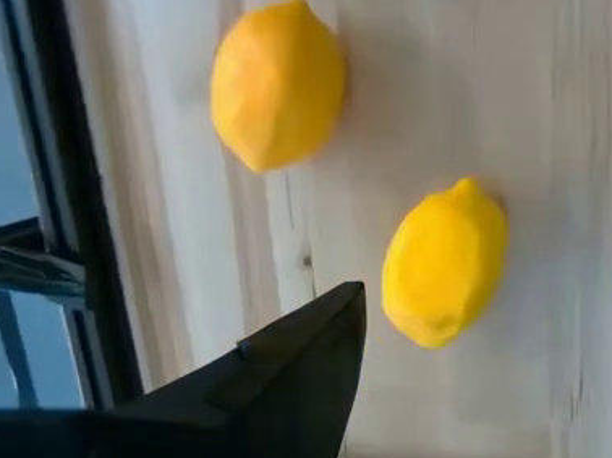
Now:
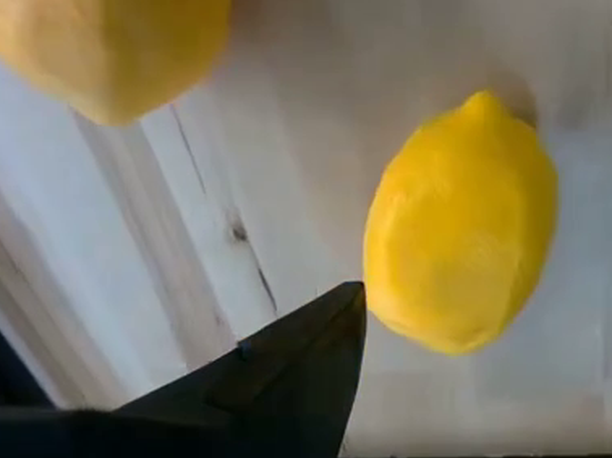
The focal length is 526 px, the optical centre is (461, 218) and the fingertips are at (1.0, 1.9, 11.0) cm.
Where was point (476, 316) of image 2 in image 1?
[446, 311]
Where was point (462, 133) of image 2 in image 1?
[450, 199]
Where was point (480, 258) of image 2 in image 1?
[451, 272]
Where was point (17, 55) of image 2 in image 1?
[229, 128]
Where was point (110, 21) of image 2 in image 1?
[278, 114]
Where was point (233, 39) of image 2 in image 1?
[333, 135]
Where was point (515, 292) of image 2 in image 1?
[472, 299]
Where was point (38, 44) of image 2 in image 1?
[241, 123]
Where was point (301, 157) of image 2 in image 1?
[357, 213]
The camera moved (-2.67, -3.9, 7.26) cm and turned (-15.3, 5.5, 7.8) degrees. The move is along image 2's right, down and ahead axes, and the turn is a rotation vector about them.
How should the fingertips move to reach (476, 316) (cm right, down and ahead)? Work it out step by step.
Match in image 1: (446, 311)
Lens distortion: small
Without the rotation = (446, 311) rotated by (15.3, -5.5, -7.8) degrees = (399, 175)
Parallax in y = 175 − 316 = -141 px
Pixels from centre = 175 − 218 = -43 px
Depth = (focal length × move down − pixels from centre × move ahead) ÷ parallax = (526 × (-3.9) − (-43) × 7.26) ÷ (-141) = (-2051.4 − (-312.18)) ÷ (-141) = -1739.22 ÷ (-141) = 12.3 cm
Right of the camera = (x − centre x) × depth ÷ focal length = (476 − 461) × 12.3 ÷ 526 = 0.4 cm
Down from the camera = (y − centre y) × depth ÷ focal length = (316 − 218) × 12.3 ÷ 526 = 2.3 cm
Offset = (right, down, depth) − fingertips = (0.4, 2.3, 12.3) − (1.0, 1.9, 11.0) = (-0.6, 0.4, 1.3) cm
Between the fingers? maybe
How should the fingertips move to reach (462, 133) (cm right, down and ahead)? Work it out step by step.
Match in image 1: (450, 199)
Lens distortion: small
Without the rotation = (450, 199) rotated by (15.3, -5.5, -7.8) degrees = (385, 59)
Parallax in x = 385 − 462 = -77 px
Pixels from centre = 385 − 461 = -76 px
Depth = (focal length × move right − pixels from centre × move ahead) ÷ parallax = (526 × (-2.67) − (-76) × 7.26) ÷ (-77) = (-1404.42 − (-551.76)) ÷ (-77) = -852.66 ÷ (-77) = 11.1 cm
Right of the camera = (x − centre x) × depth ÷ focal length = (462 − 461) × 11.1 ÷ 526 = 0.0 cm
Down from the camera = (y − centre y) × depth ÷ focal length = (133 − 218) × 11.1 ÷ 526 = -1.8 cm
Offset = (right, down, depth) − fingertips = (0.0, -1.8, 11.1) − (1.0, 1.9, 11.0) = (-1.0, -3.7, 0.1) cm
Between the fingers? no
